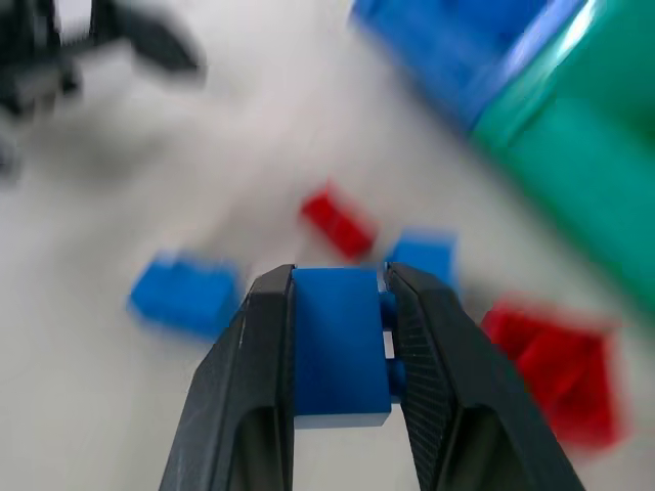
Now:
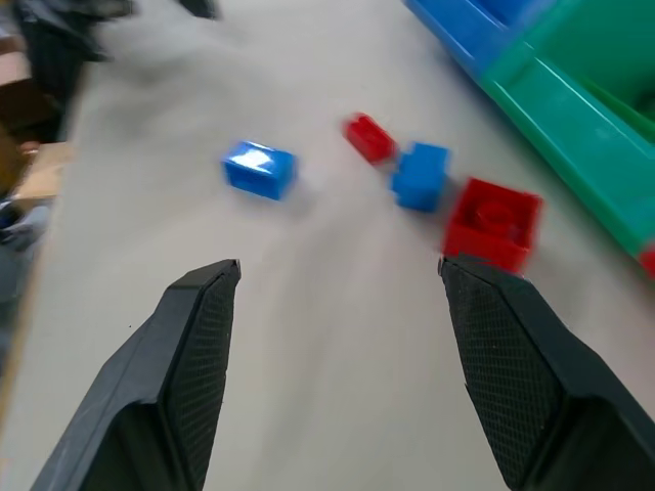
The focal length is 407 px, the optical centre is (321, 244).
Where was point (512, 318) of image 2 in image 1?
on the gripper
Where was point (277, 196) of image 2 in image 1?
hidden
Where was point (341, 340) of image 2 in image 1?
out of view
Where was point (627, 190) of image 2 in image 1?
out of view
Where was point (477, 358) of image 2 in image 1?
on the gripper
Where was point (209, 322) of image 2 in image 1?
on the gripper
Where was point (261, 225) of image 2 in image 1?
hidden
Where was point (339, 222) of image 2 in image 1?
hidden
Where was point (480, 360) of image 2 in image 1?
on the gripper
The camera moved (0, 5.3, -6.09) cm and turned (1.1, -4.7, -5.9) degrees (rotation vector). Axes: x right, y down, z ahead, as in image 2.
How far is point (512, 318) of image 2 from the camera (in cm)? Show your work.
Match in image 1: it moves with the camera, so can't triangulate
Estimated depth: about 6.9 cm
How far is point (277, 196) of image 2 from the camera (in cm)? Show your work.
Match in image 1: hidden, so can't triangulate
Estimated depth: about 21.1 cm
